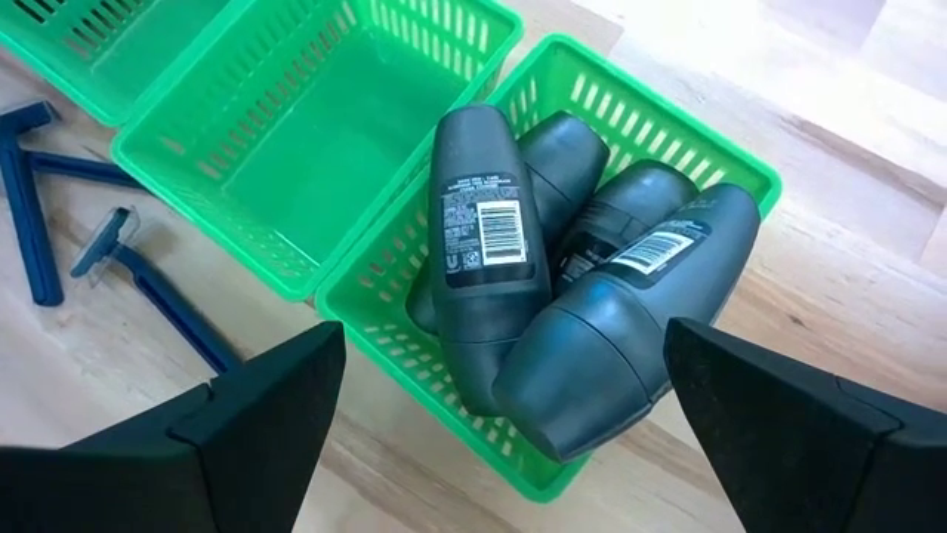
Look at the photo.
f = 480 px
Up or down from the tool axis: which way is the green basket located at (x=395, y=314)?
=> Shift down.
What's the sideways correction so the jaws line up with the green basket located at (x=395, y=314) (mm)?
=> From here, 46 mm to the left.
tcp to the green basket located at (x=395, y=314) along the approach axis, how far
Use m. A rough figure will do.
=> Approx. 0.10 m.
